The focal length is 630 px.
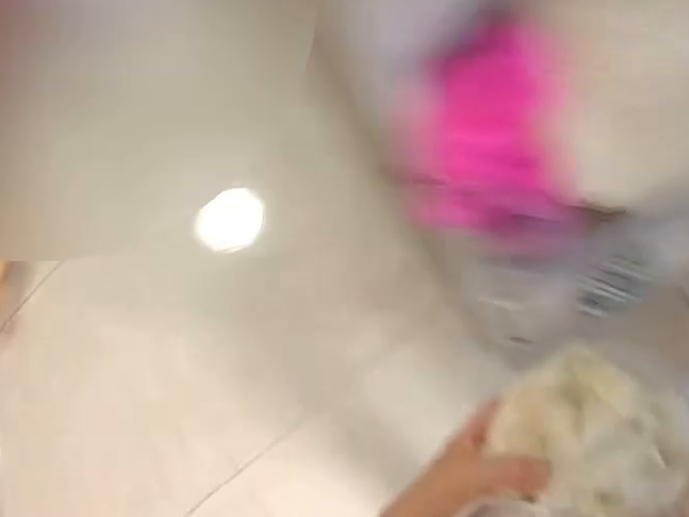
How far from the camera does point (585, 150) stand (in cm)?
25.8

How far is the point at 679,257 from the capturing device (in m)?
0.470

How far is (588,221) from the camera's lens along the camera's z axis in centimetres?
28.8

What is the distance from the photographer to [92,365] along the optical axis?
1.416 metres

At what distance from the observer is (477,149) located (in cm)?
26.7

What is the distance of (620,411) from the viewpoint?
35.3 centimetres

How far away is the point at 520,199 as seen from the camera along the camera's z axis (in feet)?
0.896

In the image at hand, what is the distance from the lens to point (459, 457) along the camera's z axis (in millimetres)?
397

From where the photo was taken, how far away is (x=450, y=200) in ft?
0.913
